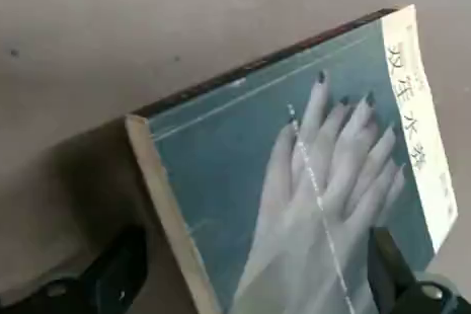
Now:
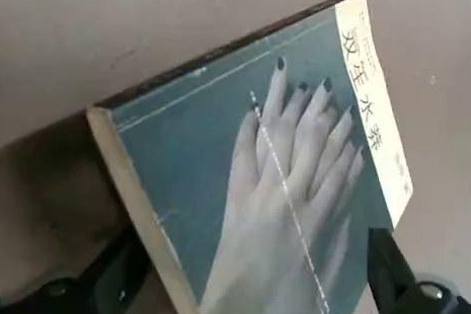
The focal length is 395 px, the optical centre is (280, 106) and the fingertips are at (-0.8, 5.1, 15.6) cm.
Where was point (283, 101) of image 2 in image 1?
[322, 115]
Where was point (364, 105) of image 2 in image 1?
[408, 122]
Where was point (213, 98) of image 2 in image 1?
[251, 110]
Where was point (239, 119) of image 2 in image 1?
[276, 131]
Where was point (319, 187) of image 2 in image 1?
[356, 206]
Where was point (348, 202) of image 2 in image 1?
[387, 222]
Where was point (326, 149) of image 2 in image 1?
[365, 166]
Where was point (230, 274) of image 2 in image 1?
[258, 286]
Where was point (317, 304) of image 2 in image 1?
out of view
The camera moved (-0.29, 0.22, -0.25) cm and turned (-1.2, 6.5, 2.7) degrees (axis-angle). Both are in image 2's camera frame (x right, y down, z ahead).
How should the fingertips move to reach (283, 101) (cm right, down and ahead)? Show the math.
In image 1: (322, 115)
Lens distortion: small
Corrected for the turn = (322, 115) rotated by (1.2, -6.5, -2.7) degrees = (277, 106)
Parallax in x = 277 − 283 = -6 px, too small to triangulate
Depth by eye ≈ 19.0 cm
Right of the camera = (x − centre x) × depth / focal length = (283 − 280) × 19.0 / 395 = 0.1 cm
Down from the camera = (y − centre y) × depth / focal length = (101 − 106) × 19.0 / 395 = -0.2 cm
From the fingertips = (right, down, depth) − fingertips = (0.1, -0.2, 19.0) − (-0.8, 5.1, 15.6) = (0.9, -5.3, 3.4) cm
Would the fingertips close on that exact spot? no
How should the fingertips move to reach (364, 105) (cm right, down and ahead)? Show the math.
In image 1: (408, 122)
Lens distortion: small
Corrected for the turn = (408, 122) rotated by (1.2, -6.5, -2.7) degrees = (360, 109)
Parallax in x = 360 − 364 = -4 px, too small to triangulate
Depth by eye ≈ 26.2 cm
Right of the camera = (x − centre x) × depth / focal length = (364 − 280) × 26.2 / 395 = 5.6 cm
Down from the camera = (y − centre y) × depth / focal length = (105 − 106) × 26.2 / 395 = -0.1 cm
From the fingertips = (right, down, depth) − fingertips = (5.6, -0.1, 26.2) − (-0.8, 5.1, 15.6) = (6.4, -5.2, 10.6) cm
Would the fingertips close on that exact spot? no
